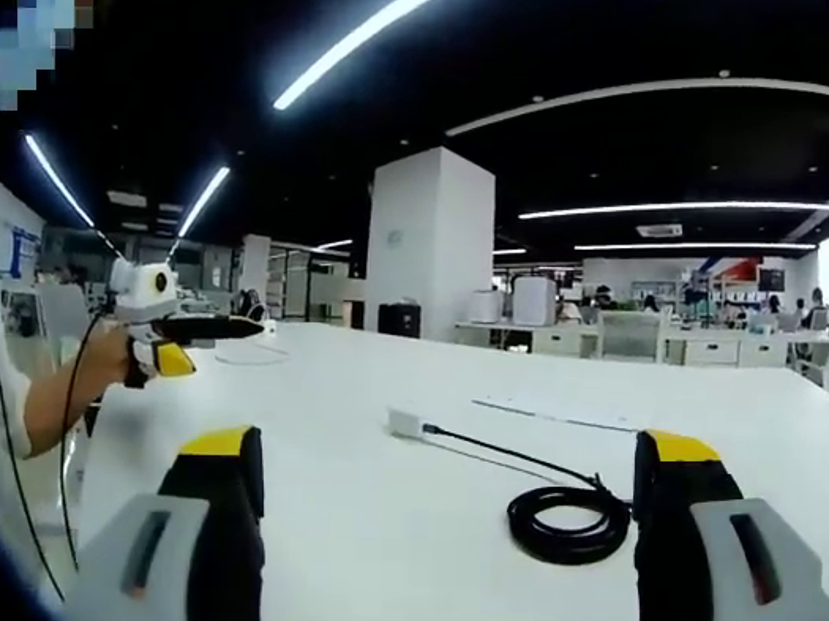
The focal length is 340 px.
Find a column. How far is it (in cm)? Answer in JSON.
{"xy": [435, 198], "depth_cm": 328.3}
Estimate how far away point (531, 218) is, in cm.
514.1
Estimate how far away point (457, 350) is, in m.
1.200
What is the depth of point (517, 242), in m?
5.384
